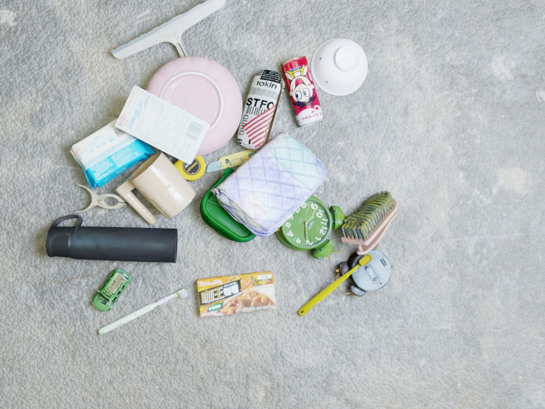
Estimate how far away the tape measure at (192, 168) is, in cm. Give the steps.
Edge pixels: (174, 165), (205, 165)
Actual size parallel to the image plane ≈ 6.3 cm
Apparent size = 205 - 174 = 31 px
Focal length ≈ 520 px
Depth = focal length · actual size / apparent size = 520 · 6.3 / 31 = 105.7 cm
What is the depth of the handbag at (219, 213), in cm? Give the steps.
Edge pixels: (225, 169), (249, 240)
Actual size parallel to the image plane ≈ 14.8 cm
Apparent size = √((249 - 225)² + (240 - 169)²) = 75 px
Depth = focal length · actual size / apparent size = 520 · 14.8 / 75 = 102.6 cm
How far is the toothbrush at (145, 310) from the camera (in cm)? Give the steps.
Edge pixels: (97, 331), (187, 291)
Actual size parallel to the image plane ≈ 19.5 cm
Apparent size = √((187 - 97)² + (331 - 291)²) = 98 px
Depth = focal length · actual size / apparent size = 520 · 19.5 / 98 = 103.5 cm
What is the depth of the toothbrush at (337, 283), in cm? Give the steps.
Edge pixels: (298, 314), (370, 255)
Actual size parallel to the image plane ≈ 18.4 cm
Apparent size = √((370 - 298)² + (314 - 255)²) = 93 px
Depth = focal length · actual size / apparent size = 520 · 18.4 / 93 = 102.9 cm
